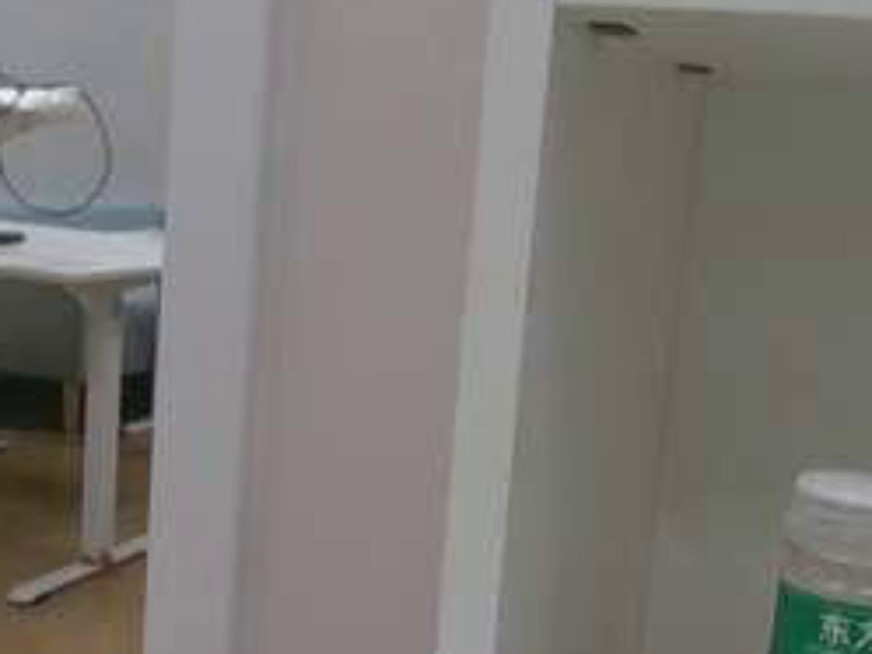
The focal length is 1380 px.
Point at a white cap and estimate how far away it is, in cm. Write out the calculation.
Location: (859, 519)
Edges: (856, 564), (870, 478)
Apparent size = √((870 - 856)² + (564 - 478)²) = 87 px
Physical size ≈ 2.4 cm
Depth = focal length × physical size / apparent size = 1380 × 2.4 / 87 = 38.1 cm
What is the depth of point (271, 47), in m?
0.656
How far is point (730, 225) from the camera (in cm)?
58.7
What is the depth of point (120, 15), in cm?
527.0
